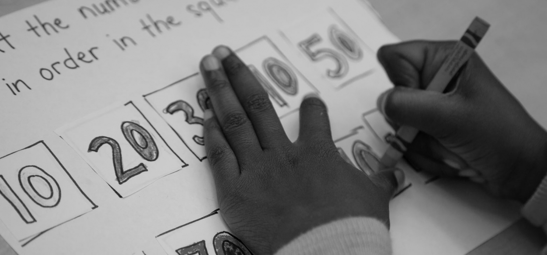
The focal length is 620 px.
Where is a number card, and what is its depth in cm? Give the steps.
Position in the image: (122, 148)
Edge pixels: (68, 125), (173, 171)
Apparent size = √((173 − 68)² + (171 − 125)²) = 115 px
Actual size ≈ 5.4 cm
Distance from the camera = focal length × actual size / apparent size = 620 × 5.4 / 115 = 29.1 cm
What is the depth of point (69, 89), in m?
0.30
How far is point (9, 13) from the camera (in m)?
0.32
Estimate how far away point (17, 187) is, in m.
0.27
